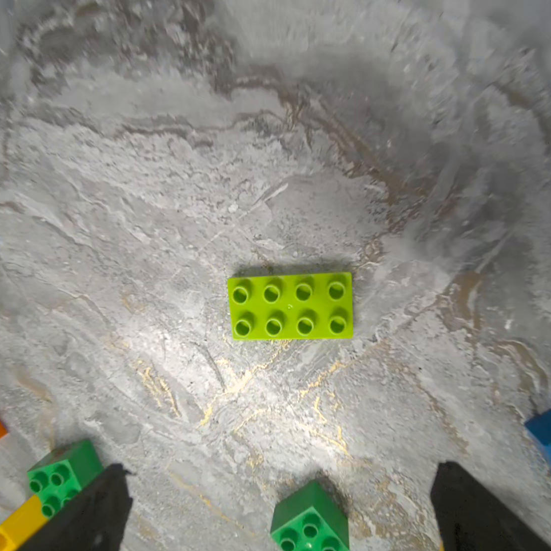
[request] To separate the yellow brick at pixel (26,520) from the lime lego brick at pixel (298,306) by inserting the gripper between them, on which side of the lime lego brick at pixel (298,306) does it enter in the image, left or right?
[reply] left
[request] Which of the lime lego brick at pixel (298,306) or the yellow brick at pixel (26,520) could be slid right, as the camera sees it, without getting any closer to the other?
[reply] the lime lego brick
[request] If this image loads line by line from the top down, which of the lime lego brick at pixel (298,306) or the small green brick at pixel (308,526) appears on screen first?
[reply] the lime lego brick
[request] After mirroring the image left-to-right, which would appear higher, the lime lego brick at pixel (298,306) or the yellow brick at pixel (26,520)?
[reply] the lime lego brick
